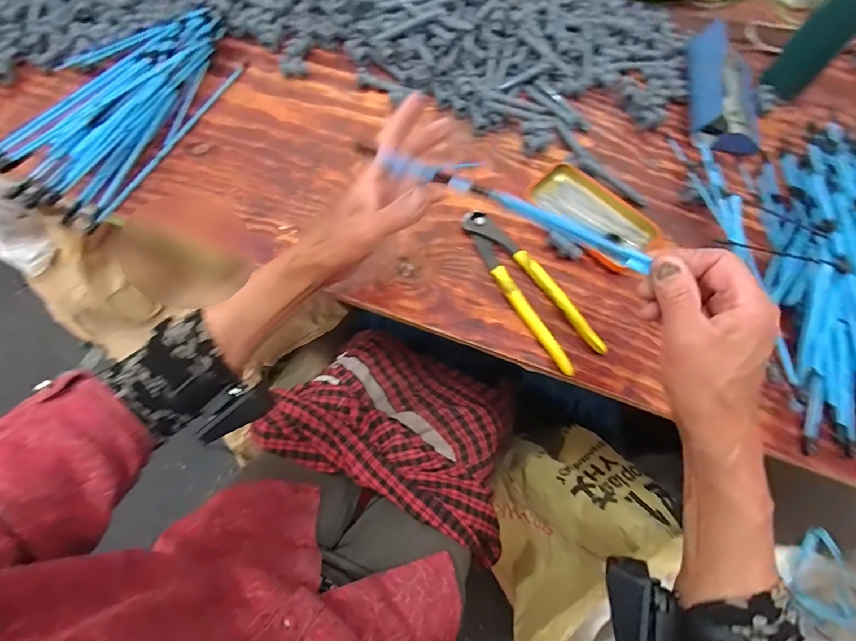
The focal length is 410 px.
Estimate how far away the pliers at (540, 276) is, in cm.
43.9
